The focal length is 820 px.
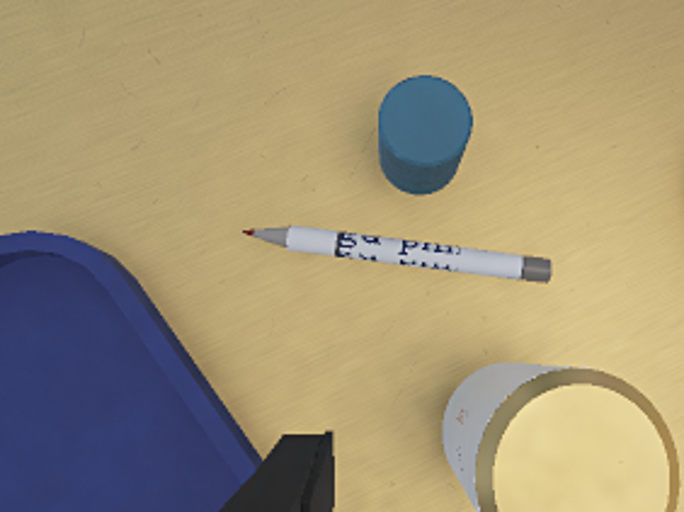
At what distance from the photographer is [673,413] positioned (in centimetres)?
33.5

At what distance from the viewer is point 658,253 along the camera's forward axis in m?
0.342

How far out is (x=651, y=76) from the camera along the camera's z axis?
0.351 m

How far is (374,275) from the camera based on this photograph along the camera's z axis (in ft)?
1.142

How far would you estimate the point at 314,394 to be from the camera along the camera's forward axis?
1.129 feet

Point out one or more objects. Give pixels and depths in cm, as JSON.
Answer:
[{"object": "cylinder", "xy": [423, 134], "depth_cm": 29.5}, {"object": "can", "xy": [563, 469], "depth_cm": 20.6}, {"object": "pen", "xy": [408, 253], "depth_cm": 33.8}]

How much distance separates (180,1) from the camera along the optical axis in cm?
36.6

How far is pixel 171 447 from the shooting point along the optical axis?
34.2cm
